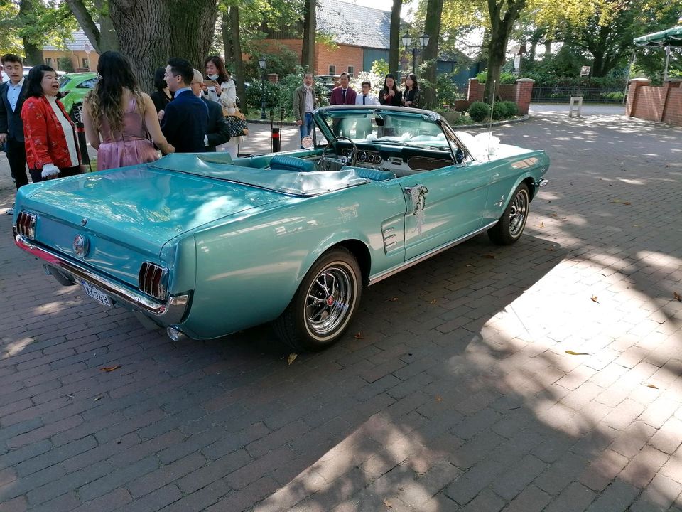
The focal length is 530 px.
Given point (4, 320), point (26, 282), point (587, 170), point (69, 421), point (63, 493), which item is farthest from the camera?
point (587, 170)

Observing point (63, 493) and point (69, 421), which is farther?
point (69, 421)

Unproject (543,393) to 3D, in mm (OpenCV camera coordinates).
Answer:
(1234, 839, 3215)

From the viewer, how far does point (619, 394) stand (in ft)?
10.6

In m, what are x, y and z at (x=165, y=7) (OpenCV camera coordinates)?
(-2.39, -3.39, 7.18)

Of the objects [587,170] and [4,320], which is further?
[587,170]

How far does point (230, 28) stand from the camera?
79.5 ft

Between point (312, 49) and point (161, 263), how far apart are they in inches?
899

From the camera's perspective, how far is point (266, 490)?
7.97 feet

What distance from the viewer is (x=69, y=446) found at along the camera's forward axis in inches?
106

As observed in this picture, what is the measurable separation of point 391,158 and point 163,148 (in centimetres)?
213

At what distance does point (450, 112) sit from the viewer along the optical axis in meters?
19.8

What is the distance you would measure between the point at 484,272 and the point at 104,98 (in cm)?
373

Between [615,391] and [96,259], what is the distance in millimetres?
3201

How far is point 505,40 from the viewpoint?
23.3 meters

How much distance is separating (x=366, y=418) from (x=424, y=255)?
1737mm

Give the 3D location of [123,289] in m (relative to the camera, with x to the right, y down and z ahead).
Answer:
(-1.19, 0.18, 2.88)

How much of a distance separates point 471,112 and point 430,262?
17454 mm

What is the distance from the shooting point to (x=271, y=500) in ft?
7.79

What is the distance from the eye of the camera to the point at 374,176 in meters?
3.96

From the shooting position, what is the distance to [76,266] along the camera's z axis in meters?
3.14

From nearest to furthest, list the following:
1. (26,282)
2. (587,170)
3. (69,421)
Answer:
(69,421), (26,282), (587,170)

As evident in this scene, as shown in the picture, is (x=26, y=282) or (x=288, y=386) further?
(x=26, y=282)
